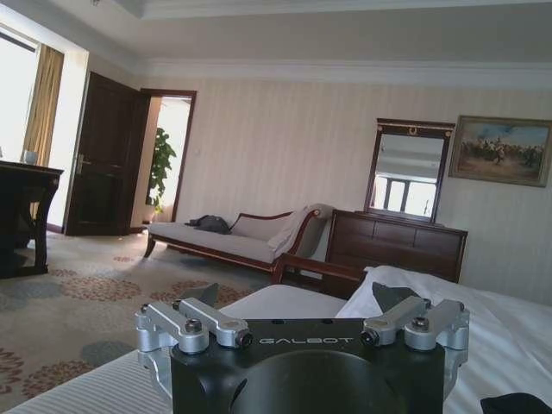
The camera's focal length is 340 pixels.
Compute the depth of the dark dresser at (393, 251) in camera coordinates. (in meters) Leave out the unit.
3.071
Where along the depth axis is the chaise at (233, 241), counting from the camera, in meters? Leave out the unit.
3.392
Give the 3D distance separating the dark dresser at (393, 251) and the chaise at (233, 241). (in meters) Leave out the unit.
1.523
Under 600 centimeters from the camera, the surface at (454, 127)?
yes
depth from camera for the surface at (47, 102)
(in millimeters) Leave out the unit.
4292
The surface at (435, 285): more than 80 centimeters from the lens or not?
yes
